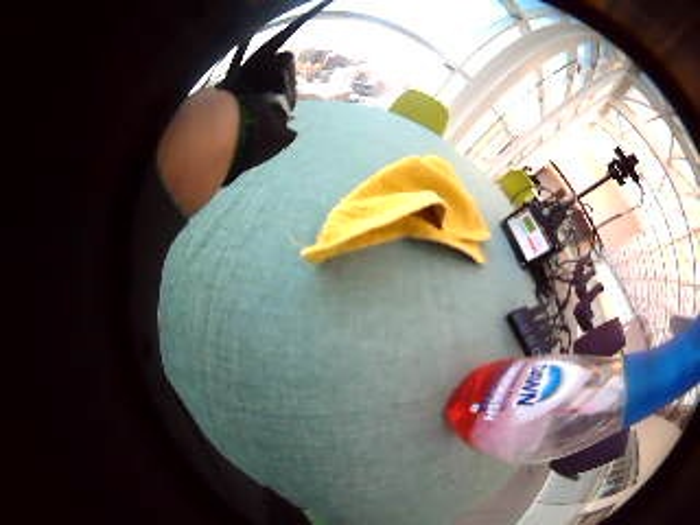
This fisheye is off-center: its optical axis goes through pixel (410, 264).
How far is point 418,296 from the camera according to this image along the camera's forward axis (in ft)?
0.59

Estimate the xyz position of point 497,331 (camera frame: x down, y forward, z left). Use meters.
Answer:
(0.091, 0.215, -0.119)

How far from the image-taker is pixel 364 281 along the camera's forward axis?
0.521 feet

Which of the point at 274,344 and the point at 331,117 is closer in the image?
the point at 274,344

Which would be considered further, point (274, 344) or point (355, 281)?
point (355, 281)

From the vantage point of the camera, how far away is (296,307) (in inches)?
4.63

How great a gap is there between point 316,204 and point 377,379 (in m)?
0.18

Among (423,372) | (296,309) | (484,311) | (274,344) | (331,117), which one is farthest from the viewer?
(331,117)

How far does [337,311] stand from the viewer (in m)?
0.14

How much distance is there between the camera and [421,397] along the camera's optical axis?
0.13m

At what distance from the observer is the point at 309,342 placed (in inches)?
4.39

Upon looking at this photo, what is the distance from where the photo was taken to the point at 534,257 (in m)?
0.33

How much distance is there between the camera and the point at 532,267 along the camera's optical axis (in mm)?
393

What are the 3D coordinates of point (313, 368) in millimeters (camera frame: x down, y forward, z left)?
(76, 104, 70)

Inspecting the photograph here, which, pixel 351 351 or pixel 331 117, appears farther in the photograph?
pixel 331 117

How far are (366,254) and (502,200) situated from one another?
550mm

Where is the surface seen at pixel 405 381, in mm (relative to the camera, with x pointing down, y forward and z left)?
(102, 134, 4)

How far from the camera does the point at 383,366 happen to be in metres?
0.13

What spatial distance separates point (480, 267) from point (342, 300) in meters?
0.20

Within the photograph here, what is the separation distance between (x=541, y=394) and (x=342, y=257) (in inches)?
7.96

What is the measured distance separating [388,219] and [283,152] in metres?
0.20

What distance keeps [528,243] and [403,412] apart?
38.9cm

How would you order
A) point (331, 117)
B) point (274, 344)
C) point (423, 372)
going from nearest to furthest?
point (274, 344), point (423, 372), point (331, 117)
